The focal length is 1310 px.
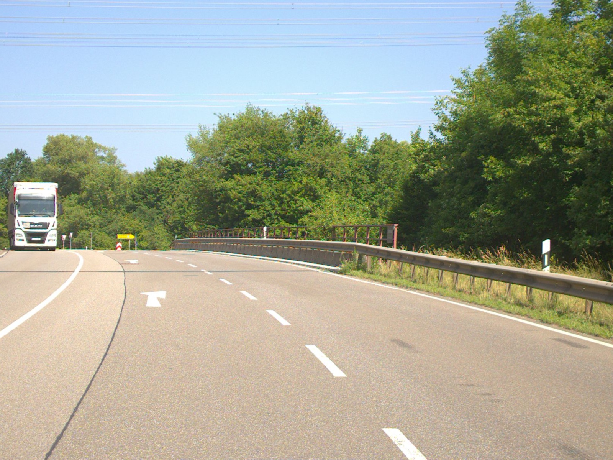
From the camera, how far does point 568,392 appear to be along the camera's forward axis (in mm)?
11376

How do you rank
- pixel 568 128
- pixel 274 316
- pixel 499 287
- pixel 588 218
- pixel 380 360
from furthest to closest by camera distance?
pixel 568 128, pixel 588 218, pixel 499 287, pixel 274 316, pixel 380 360

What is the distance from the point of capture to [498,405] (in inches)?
419

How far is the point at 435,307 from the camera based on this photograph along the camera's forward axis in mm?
22037

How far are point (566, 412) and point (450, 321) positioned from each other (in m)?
8.82

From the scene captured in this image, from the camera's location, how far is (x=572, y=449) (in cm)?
861

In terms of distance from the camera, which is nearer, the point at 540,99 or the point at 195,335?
the point at 195,335

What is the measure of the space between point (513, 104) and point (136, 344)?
73.7 feet

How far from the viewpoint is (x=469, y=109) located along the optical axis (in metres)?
40.7

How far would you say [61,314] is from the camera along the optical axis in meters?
19.6

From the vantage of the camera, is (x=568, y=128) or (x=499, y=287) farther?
(x=568, y=128)

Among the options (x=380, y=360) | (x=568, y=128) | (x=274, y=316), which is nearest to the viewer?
(x=380, y=360)

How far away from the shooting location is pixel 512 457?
8.35 m

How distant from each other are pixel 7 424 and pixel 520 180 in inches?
1062

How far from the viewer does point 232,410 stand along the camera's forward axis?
33.7 ft

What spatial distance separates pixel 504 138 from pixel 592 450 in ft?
94.4

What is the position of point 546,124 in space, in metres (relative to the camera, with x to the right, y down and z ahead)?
(6.26, -2.73, 34.34)

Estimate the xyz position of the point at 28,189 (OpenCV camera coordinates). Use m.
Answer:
(-16.82, -2.40, 79.31)

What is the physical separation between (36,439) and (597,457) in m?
3.70

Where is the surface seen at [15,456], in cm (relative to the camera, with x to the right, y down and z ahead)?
(-181, 140, 815)

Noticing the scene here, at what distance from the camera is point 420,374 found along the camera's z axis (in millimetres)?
12613

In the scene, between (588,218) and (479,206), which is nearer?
(588,218)

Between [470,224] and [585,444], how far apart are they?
2980 cm
